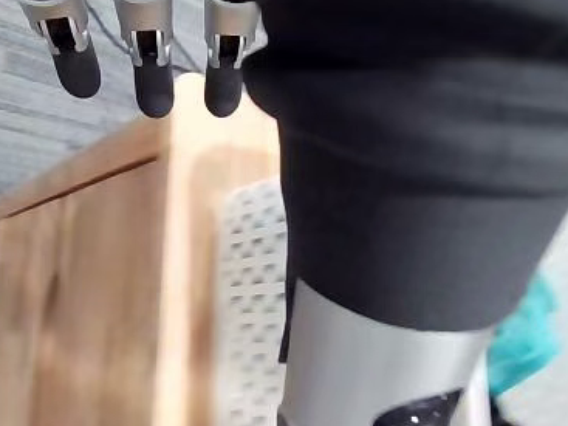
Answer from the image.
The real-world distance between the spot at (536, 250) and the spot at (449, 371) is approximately 2.1 centimeters.
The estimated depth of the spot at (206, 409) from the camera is 25.4 centimeters.
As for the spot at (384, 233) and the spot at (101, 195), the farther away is the spot at (101, 195).
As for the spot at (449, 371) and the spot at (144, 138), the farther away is the spot at (144, 138).
